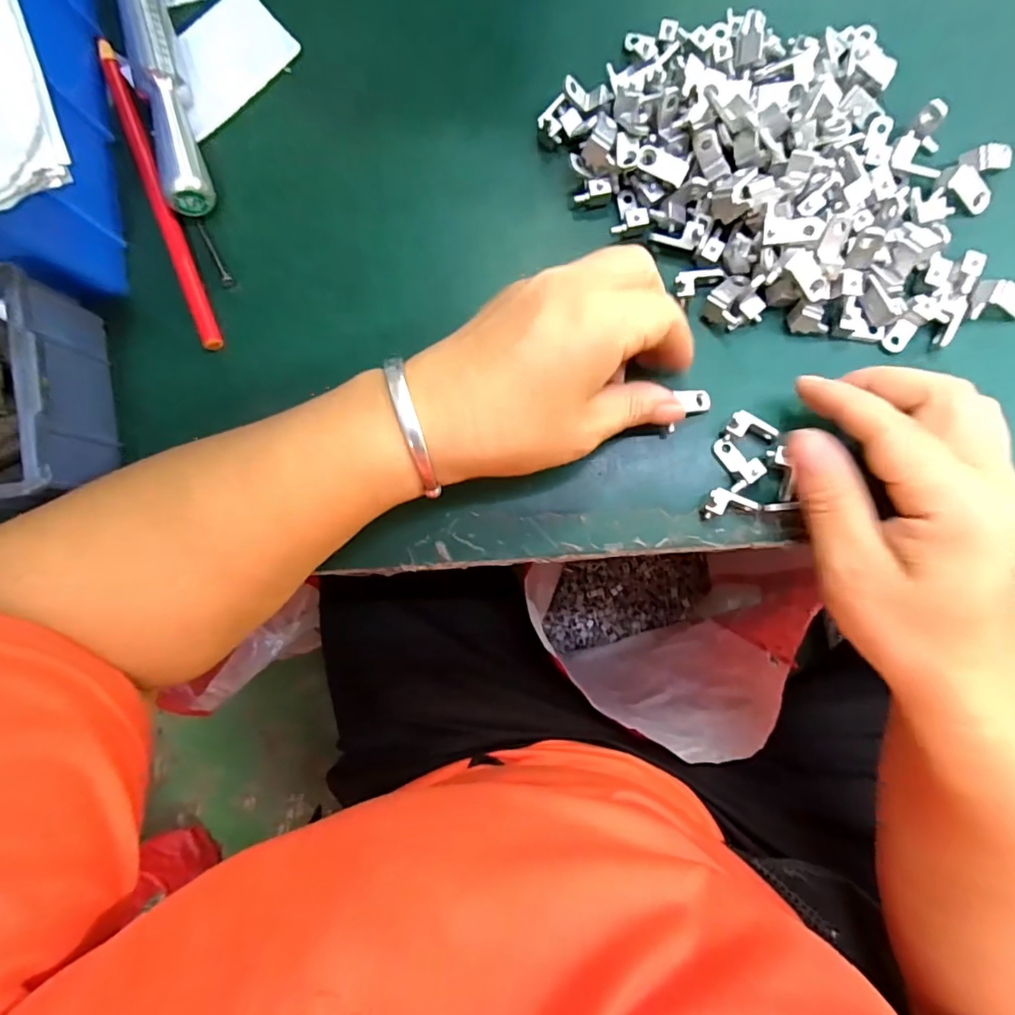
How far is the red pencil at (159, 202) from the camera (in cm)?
26.2
